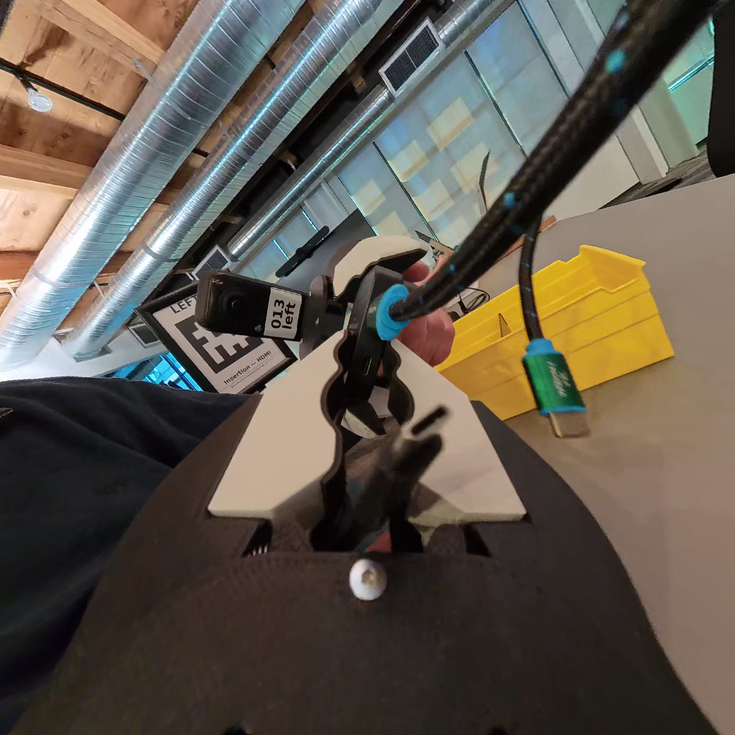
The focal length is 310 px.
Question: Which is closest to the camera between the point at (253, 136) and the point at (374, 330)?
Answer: the point at (374, 330)

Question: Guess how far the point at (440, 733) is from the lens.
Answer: 0.036 metres

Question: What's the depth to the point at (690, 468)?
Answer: 0.210 metres

